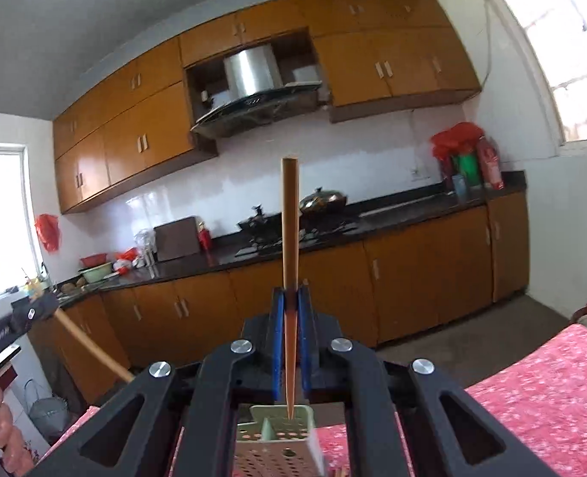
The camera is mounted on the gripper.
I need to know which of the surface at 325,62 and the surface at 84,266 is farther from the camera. The surface at 84,266.
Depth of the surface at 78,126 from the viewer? 1.6 metres.
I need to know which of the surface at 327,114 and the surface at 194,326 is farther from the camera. The surface at 327,114.
